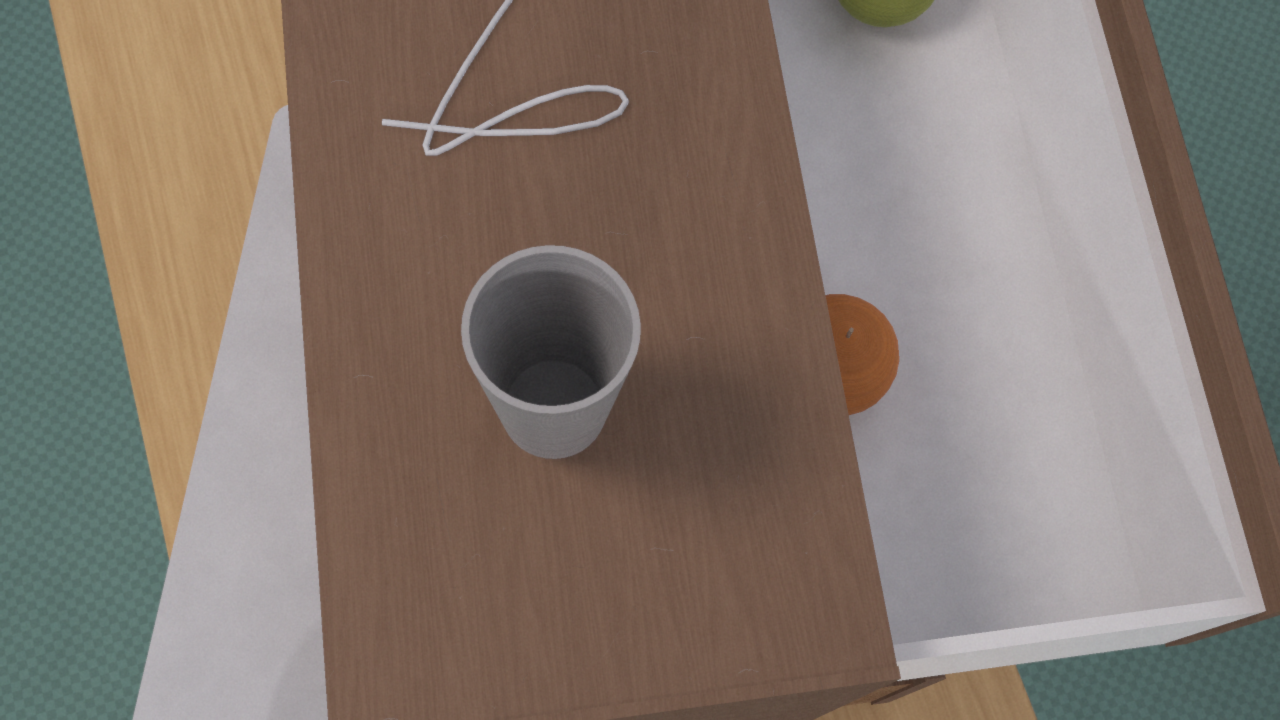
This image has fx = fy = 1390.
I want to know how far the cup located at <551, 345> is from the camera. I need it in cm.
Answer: 63.9
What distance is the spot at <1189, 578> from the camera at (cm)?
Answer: 73.2
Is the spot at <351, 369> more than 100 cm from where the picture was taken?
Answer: no
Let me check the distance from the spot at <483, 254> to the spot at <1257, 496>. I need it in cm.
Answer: 39.2
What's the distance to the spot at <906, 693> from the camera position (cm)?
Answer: 86.2
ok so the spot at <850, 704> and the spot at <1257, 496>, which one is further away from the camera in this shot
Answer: spot at <850, 704>
